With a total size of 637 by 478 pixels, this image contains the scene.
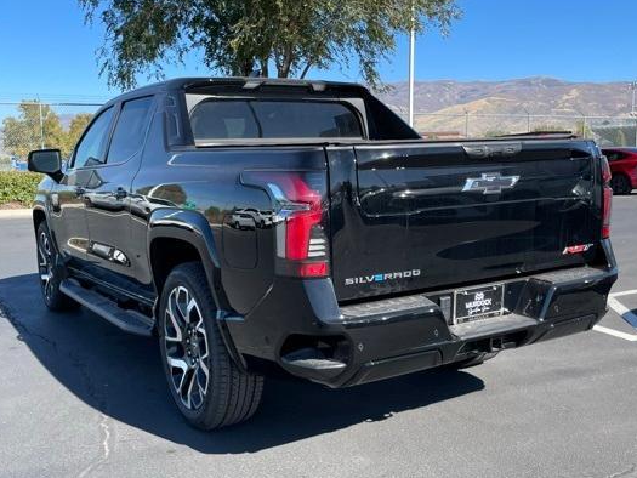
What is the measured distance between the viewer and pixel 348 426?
4.12m

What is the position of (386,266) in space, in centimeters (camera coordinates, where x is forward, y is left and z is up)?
(344, -33, -13)

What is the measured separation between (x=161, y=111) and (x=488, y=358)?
2981 mm

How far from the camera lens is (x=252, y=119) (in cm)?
516

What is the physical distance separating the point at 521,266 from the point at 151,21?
1210cm

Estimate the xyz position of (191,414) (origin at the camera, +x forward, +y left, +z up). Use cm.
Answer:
(407, 73, -101)

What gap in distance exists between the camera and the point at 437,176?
11.6 feet

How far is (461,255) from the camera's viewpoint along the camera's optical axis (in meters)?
3.69

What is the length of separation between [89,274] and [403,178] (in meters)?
3.36

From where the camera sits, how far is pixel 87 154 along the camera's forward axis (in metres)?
6.07

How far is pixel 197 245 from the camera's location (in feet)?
12.5

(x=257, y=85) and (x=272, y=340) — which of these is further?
(x=257, y=85)

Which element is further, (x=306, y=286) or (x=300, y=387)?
(x=300, y=387)

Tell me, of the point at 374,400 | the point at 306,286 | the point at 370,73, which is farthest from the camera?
the point at 370,73

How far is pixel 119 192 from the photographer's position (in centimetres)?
489

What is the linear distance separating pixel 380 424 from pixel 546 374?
1.51m

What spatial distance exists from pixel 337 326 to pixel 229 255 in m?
0.71

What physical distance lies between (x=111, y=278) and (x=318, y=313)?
2636mm

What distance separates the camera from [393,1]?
1385 cm

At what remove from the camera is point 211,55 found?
15016 mm

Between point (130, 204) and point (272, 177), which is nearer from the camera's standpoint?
point (272, 177)

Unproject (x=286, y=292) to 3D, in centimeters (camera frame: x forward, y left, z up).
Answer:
(324, 14, -25)

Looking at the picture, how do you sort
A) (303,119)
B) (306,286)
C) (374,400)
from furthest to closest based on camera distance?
(303,119)
(374,400)
(306,286)
